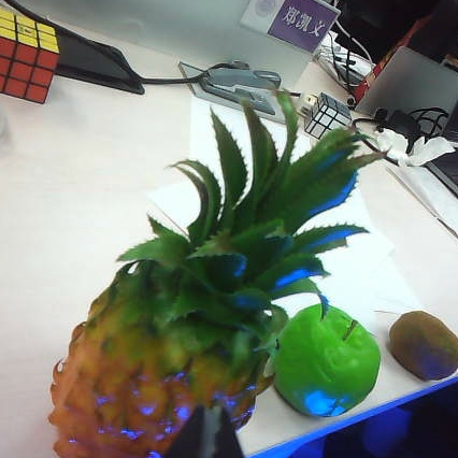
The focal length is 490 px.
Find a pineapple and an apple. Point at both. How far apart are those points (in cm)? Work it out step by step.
Pineapple: pixel (157, 390), depth ~ 20.9 cm
Apple: pixel (328, 362), depth ~ 33.5 cm
Difference across the image ~ 9.4 cm
Depth difference = 33.5 - 20.9 = 12.6 cm
Distance = sqrt(difference across the image**2 + depth difference**2) = sqrt(9.4**2 + 12.6**2) = 15.7 cm
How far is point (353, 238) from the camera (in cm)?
62.8
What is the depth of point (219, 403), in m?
0.214
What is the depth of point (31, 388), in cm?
28.3
